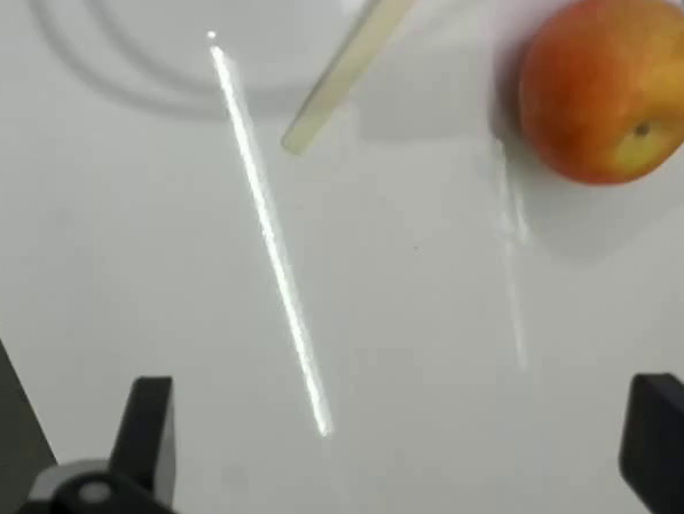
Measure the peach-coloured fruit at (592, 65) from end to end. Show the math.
Actual size ≈ 7.6 cm
Edge pixels: (545, 18), (676, 150)
Size in pixels = √((676 − 545)² + (150 − 18)²) = 186 px
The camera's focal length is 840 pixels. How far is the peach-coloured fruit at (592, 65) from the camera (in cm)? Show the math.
Depth = focal length × actual size / size in pixels = 840 × 7.6 / 186 = 34.3 cm
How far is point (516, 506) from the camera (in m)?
0.502
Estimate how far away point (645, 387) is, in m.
0.154
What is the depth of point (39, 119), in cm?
35.0
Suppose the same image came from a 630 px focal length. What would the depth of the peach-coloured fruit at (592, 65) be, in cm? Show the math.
Depth = focal length × actual size / size in pixels = 630 × 7.6 / 186 = 25.7 cm
